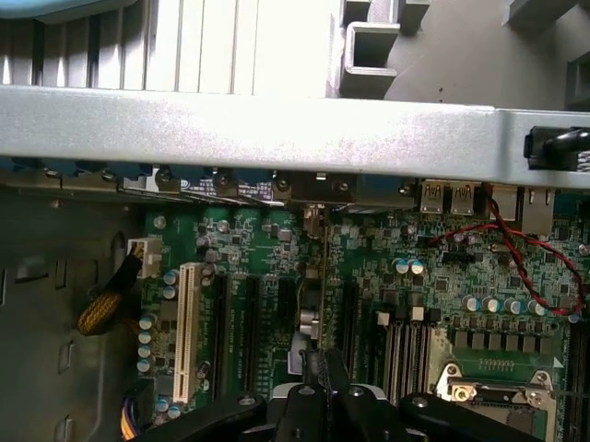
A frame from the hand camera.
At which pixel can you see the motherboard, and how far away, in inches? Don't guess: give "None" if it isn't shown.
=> [442, 276], 9.1 inches
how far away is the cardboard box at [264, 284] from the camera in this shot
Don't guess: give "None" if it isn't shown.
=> None
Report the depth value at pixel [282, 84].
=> 9.8 inches.
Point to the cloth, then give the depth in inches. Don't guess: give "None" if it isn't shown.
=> None
